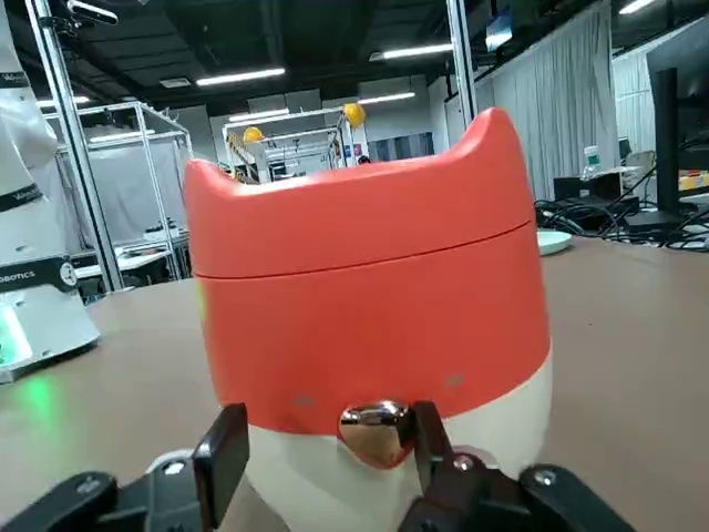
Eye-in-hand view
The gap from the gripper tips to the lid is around 7.6 centimetres.
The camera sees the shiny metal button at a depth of 15.1 centimetres.
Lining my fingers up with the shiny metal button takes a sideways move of 1.6 centimetres right.
